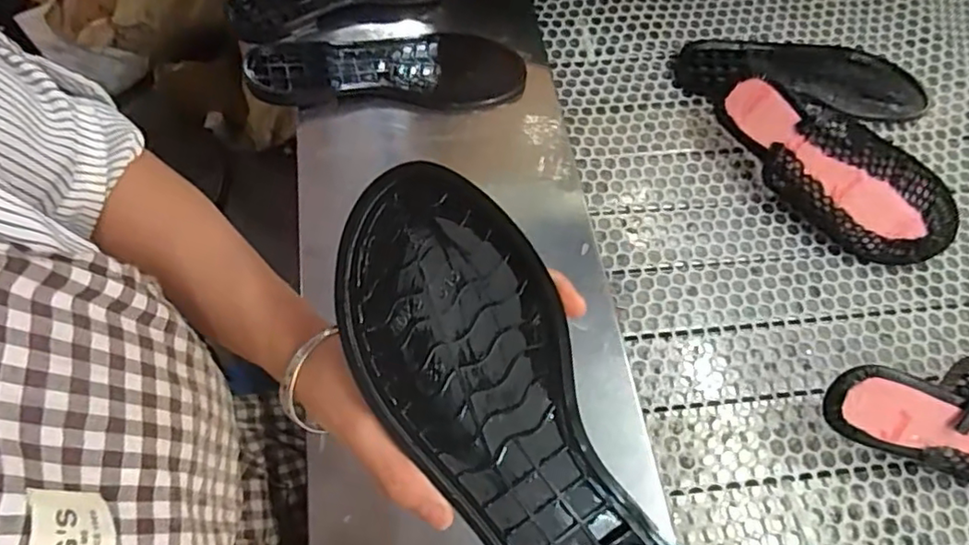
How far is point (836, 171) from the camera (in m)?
0.523
